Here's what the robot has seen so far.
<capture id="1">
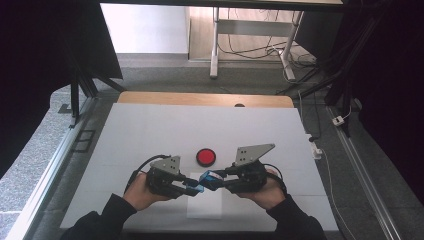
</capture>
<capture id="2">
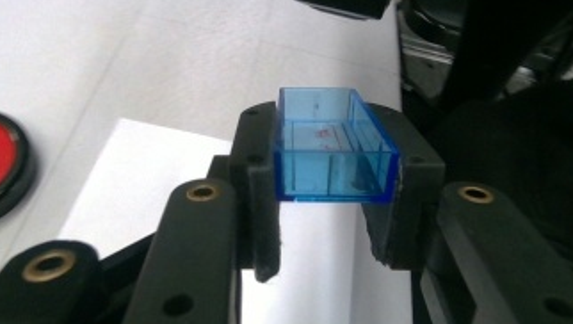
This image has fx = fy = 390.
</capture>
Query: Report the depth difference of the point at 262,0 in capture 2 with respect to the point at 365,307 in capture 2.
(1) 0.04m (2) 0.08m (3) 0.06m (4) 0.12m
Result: 4
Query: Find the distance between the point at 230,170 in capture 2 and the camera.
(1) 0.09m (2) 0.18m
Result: 1
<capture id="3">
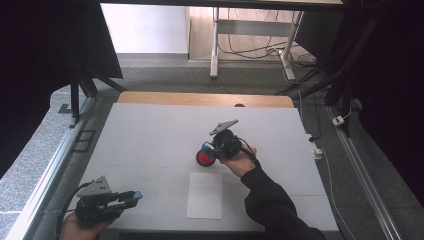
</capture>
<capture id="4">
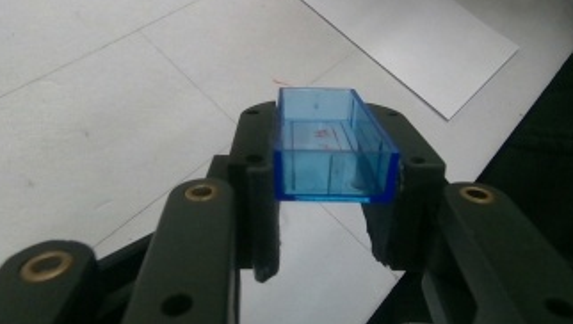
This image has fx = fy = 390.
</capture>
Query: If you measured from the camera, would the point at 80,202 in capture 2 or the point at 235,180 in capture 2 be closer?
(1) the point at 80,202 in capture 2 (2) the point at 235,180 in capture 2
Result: 2
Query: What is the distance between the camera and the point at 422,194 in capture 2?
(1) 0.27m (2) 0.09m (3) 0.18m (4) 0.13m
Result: 2
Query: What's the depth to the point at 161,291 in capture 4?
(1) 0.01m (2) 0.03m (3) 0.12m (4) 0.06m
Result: 4
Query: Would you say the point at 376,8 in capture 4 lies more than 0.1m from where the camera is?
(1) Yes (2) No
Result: 1
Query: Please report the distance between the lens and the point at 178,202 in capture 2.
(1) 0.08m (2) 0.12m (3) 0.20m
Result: 1
